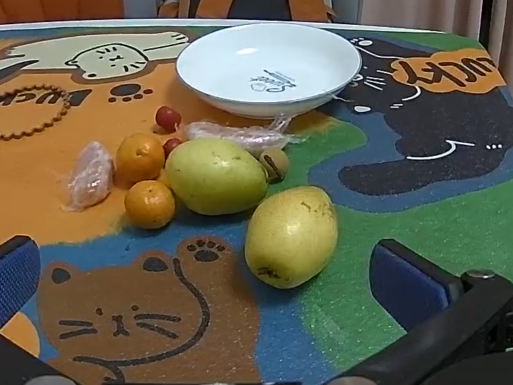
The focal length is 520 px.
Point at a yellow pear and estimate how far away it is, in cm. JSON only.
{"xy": [291, 235], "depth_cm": 32.2}
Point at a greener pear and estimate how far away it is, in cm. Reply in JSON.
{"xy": [216, 175], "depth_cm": 39.0}
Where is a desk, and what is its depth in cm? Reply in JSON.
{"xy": [498, 186], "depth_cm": 40.5}
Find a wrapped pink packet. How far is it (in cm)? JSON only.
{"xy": [90, 173], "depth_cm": 44.8}
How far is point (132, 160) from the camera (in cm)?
44.7
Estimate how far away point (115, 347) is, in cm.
31.5
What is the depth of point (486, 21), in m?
1.688
